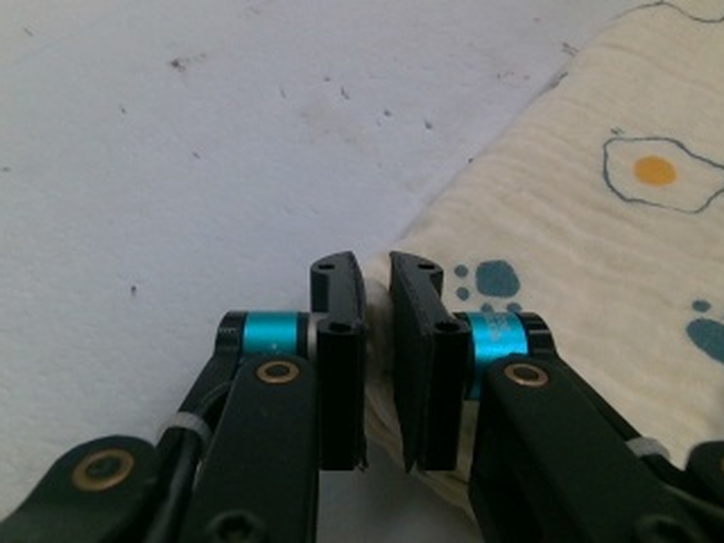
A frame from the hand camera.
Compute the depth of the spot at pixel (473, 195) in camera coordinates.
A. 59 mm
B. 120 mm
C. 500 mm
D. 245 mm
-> B
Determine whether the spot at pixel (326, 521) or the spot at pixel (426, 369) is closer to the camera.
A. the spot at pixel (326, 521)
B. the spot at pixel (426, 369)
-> B
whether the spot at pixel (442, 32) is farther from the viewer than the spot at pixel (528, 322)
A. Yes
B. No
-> A
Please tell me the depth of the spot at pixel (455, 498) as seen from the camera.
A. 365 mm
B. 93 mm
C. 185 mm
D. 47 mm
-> B
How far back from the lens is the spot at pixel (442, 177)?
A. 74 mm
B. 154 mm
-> B
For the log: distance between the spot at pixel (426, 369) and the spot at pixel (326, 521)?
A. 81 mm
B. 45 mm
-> B
